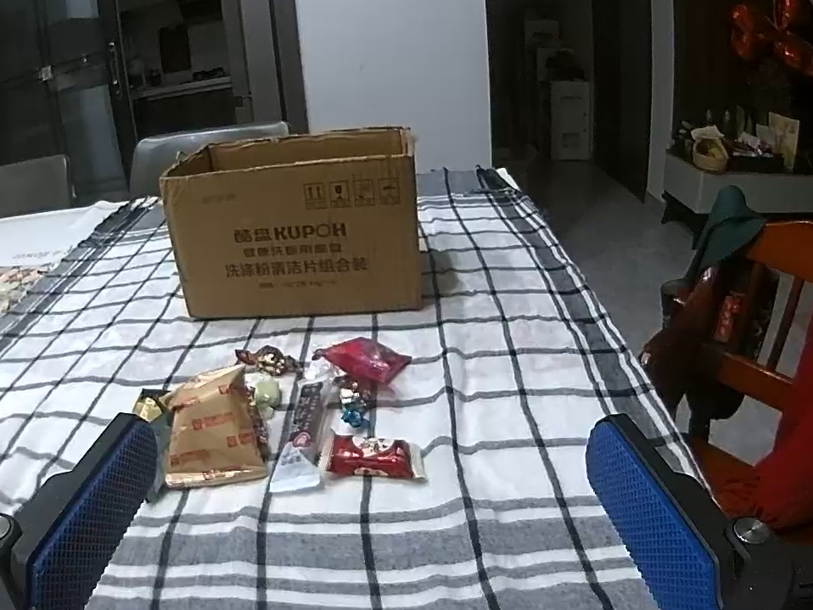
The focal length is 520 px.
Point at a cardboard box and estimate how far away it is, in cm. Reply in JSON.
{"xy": [298, 237], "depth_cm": 46.8}
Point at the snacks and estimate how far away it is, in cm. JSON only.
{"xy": [305, 427], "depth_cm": 33.9}
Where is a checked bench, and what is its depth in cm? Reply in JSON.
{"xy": [366, 568], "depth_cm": 25.0}
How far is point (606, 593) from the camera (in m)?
0.213
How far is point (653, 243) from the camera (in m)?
2.259
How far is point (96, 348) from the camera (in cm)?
47.8
